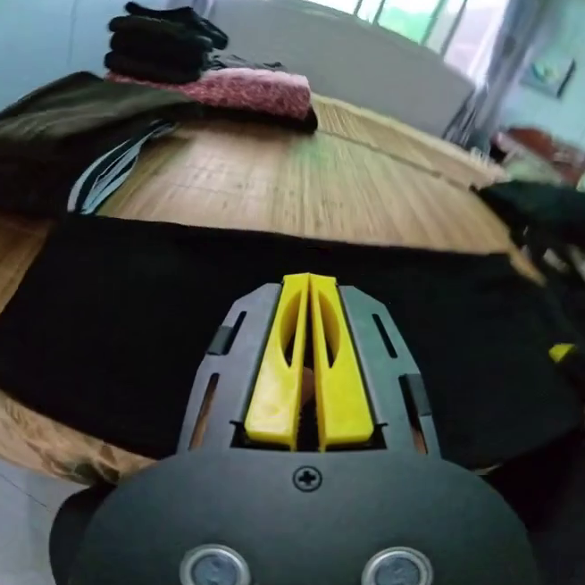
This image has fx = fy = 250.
Checking the black pants seen at (143, 321) against the pink garment seen at (232, 92), the one with less depth is the black pants.
Checking the surface at (322, 88) against the bamboo mat seen at (304, 177), the one with less depth is the bamboo mat seen at (304, 177).
Checking the surface at (374, 378) against the surface at (103, 422), the one with less depth is the surface at (374, 378).
